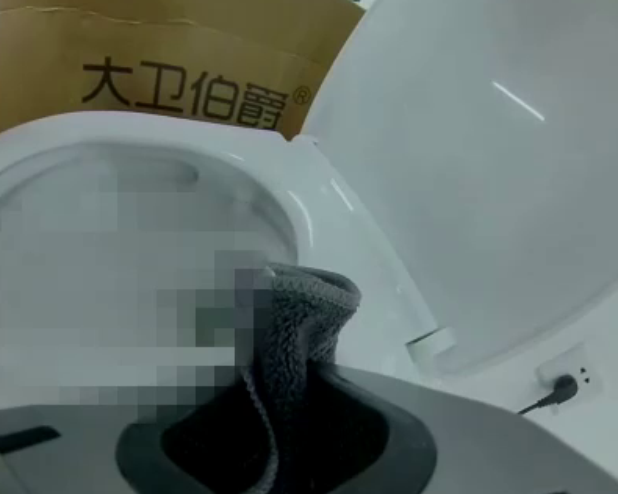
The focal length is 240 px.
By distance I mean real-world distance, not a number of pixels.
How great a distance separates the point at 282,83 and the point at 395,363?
0.431 meters

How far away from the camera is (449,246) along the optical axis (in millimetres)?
172

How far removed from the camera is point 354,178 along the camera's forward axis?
25.3cm

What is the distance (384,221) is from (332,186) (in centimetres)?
7.9

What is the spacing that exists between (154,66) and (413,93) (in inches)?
14.05

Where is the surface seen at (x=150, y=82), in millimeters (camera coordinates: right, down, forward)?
(-236, -257, 271)

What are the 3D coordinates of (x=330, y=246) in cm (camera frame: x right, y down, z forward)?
(2.0, -0.1, 21.3)

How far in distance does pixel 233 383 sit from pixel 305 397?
0.032 meters

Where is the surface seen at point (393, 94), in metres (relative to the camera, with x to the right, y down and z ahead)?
(0.090, -0.156, 0.215)

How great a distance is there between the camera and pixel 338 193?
263 mm

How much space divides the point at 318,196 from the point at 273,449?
0.740 feet

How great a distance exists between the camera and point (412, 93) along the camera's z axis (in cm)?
20.0

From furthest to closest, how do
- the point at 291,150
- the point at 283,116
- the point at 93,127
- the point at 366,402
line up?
the point at 283,116 → the point at 291,150 → the point at 93,127 → the point at 366,402

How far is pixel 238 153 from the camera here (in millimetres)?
258

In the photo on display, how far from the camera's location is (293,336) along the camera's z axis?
0.089 meters

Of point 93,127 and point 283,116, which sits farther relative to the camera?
point 283,116

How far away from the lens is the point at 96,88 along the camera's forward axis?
0.771 feet

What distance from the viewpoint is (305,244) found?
210 millimetres

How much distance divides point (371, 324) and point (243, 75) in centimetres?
40.1

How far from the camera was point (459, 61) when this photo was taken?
0.161 metres

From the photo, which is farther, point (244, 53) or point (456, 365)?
point (244, 53)

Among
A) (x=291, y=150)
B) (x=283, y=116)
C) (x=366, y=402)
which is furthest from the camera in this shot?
(x=283, y=116)

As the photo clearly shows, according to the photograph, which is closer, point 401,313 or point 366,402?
point 366,402
